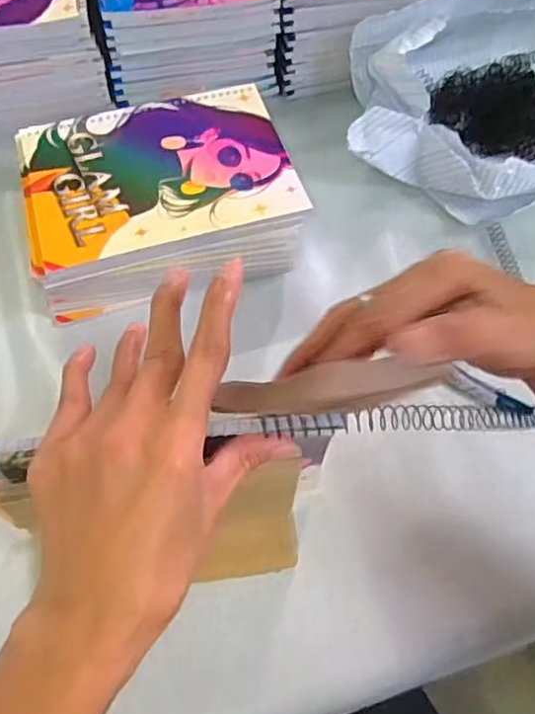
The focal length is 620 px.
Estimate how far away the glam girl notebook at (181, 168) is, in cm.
47.7
